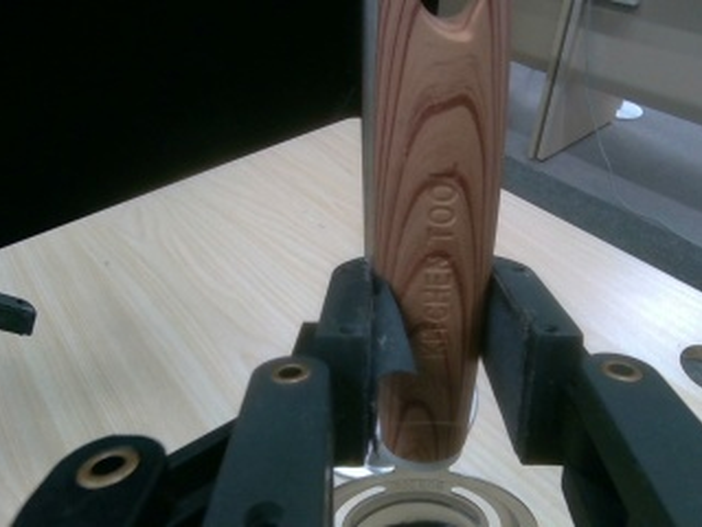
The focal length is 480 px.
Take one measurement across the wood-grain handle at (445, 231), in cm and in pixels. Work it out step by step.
True size ≈ 2.3 cm
Endpoints: (373, 228), (493, 233)
Apparent size = √((493 − 373)² + (233 − 228)²) = 120 px
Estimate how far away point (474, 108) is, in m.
0.080
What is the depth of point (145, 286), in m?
0.444
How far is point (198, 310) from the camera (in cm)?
42.2
